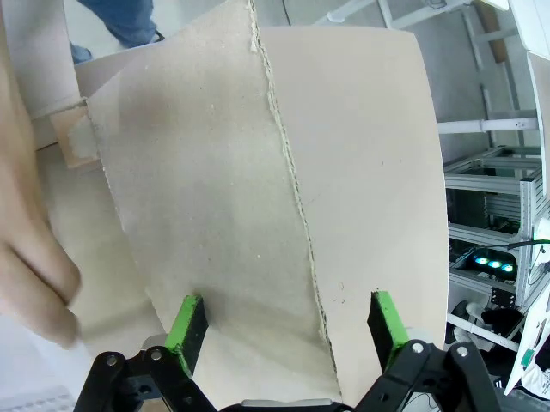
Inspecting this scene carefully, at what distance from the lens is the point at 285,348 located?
4.69 inches

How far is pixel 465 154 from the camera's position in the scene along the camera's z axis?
173.3cm

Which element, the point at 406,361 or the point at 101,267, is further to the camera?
the point at 101,267

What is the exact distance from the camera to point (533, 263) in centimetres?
104.7

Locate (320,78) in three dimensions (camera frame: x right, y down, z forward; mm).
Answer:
(46, -148, 321)

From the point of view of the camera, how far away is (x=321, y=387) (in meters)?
0.115

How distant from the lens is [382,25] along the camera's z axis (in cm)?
134.8

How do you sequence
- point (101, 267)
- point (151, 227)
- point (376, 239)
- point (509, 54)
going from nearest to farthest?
point (151, 227), point (101, 267), point (376, 239), point (509, 54)

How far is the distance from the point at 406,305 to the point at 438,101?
1600 millimetres

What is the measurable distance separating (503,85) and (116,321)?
295.9 centimetres

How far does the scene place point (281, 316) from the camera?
11.8cm

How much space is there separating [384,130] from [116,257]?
0.335 m

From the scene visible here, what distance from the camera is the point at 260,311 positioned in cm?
12.2

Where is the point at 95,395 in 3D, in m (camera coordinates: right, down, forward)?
(-0.055, 0.055, 0.070)

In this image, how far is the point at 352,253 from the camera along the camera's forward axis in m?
0.371

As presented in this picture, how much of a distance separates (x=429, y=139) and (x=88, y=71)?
0.431 meters

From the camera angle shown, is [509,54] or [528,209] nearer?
[528,209]

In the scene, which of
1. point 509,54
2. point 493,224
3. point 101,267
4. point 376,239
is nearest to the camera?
point 101,267

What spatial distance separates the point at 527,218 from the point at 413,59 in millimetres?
1128

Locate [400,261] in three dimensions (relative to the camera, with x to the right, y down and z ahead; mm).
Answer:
(171, 68, 412)

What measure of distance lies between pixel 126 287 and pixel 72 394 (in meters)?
0.158

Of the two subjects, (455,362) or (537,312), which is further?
(537,312)

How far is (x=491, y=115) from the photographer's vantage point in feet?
6.195
